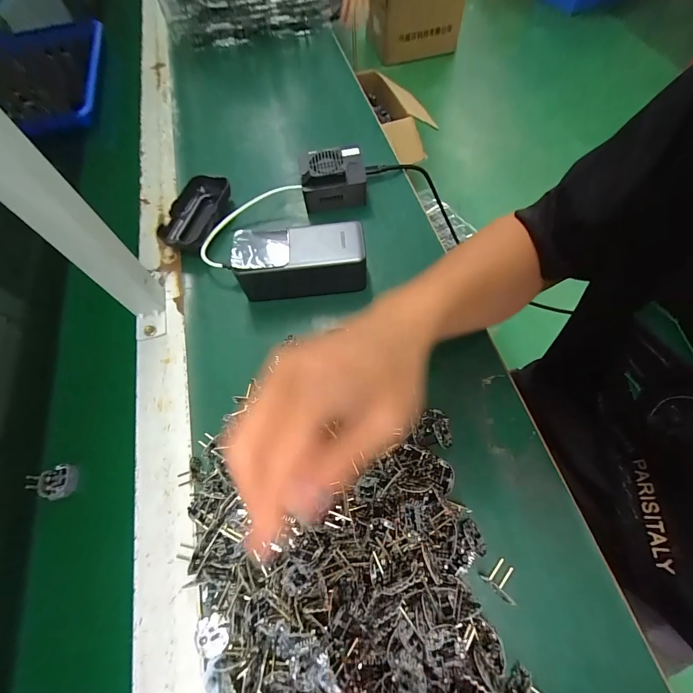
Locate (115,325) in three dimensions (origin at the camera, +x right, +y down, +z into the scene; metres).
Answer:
(-0.249, -0.023, 0.361)

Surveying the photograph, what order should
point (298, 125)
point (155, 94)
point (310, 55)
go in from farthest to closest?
point (298, 125)
point (310, 55)
point (155, 94)

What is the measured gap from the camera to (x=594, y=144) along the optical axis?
1.89 meters

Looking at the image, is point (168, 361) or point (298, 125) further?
point (298, 125)

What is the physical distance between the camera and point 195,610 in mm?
249

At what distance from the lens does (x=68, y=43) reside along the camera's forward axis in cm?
57.3

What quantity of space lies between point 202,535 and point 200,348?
0.17 m

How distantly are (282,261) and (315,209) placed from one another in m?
0.12

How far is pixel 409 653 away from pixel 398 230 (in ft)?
1.23

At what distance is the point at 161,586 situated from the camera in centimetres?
25.6

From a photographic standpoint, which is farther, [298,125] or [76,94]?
[298,125]

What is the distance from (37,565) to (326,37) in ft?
2.77

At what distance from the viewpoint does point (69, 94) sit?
0.54 meters

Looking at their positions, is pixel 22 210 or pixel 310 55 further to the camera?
pixel 310 55

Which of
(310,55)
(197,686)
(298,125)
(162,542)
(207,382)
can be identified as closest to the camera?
(197,686)

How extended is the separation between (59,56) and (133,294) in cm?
57.2

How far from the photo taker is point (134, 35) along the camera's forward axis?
30.82 inches

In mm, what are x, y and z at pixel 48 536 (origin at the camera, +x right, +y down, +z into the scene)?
(-251, 160, 282)

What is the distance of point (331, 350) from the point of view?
16.0 centimetres

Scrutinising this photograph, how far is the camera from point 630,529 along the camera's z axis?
0.916 ft

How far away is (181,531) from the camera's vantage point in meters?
0.27

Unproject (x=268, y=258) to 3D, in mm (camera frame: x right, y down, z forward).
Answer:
(-75, -85, 322)

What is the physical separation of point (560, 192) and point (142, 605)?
1.474 ft
